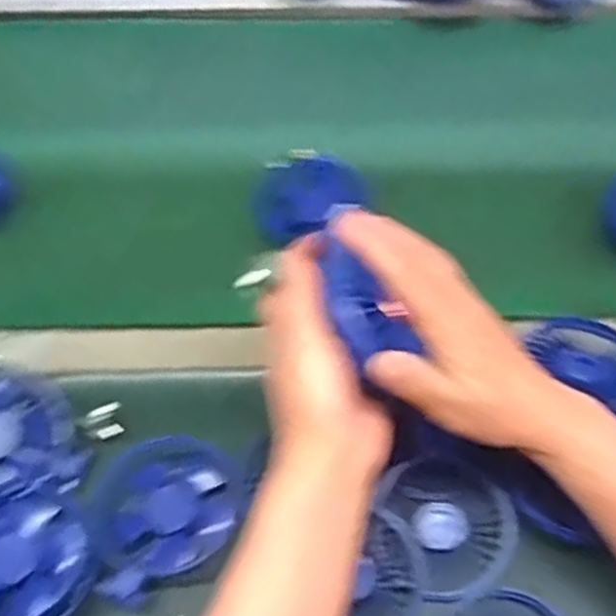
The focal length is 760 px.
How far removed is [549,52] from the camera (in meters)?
0.77

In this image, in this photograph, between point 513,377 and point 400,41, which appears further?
point 400,41

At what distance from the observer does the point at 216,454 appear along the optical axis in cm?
49.7

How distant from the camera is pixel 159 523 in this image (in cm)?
46.9

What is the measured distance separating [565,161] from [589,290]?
14.1 cm

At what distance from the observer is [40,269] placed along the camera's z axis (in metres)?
0.64

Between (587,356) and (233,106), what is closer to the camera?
(587,356)

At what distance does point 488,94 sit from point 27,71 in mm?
446

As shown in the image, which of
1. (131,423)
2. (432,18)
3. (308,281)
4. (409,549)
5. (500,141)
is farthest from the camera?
(432,18)

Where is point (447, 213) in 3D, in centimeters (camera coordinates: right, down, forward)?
(11.8, -7.8, 64.2)

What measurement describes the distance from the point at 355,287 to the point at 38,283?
13.15 inches

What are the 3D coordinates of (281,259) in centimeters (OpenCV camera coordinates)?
(-1.5, -2.6, 42.8)

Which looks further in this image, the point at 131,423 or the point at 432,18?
the point at 432,18

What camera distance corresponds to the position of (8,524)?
1.494ft

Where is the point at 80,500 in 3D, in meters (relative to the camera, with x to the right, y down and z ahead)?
(-0.142, 0.121, 0.474)

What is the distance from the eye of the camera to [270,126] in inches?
29.32

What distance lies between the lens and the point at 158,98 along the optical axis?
30.02 inches

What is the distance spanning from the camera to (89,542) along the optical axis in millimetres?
453

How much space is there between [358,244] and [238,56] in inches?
16.34

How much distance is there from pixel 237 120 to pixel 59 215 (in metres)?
0.19

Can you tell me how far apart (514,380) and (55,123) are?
550mm

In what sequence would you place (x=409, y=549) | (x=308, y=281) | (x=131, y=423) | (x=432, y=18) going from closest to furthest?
(x=308, y=281), (x=409, y=549), (x=131, y=423), (x=432, y=18)

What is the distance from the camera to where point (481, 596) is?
0.45m
